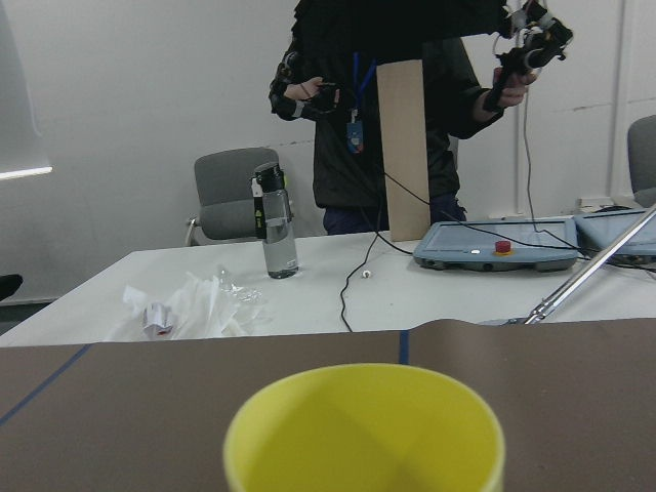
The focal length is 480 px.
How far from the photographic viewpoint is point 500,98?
1.073 metres

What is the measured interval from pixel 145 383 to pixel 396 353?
0.895 feet

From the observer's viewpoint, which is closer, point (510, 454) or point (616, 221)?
point (510, 454)

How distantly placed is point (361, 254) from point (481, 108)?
504 millimetres

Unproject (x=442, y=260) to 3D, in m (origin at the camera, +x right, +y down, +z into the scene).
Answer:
(0.222, 0.024, 0.933)

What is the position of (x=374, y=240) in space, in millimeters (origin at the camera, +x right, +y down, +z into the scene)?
(114, -21, 1182)

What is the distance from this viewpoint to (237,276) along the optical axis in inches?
42.32

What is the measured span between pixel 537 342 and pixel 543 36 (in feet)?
2.375

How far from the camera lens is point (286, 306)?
2.925 ft

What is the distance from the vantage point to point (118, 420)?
46.0 centimetres

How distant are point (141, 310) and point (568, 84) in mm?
2194

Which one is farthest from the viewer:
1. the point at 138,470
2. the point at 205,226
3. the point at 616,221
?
the point at 205,226

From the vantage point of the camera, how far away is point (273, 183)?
0.965 m

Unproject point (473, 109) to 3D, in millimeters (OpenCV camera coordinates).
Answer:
(379, -367, 1251)

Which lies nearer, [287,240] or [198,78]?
[287,240]

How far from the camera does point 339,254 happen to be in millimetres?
1114

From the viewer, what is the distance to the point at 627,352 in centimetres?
44.6

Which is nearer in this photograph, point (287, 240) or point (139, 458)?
point (139, 458)

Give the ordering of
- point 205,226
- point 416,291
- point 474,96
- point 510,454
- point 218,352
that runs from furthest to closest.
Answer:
1. point 205,226
2. point 474,96
3. point 416,291
4. point 218,352
5. point 510,454

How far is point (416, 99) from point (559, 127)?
1.571 meters

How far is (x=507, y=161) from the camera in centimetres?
238.3

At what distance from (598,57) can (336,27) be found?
172.8cm

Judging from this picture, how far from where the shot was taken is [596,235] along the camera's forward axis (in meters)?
0.920
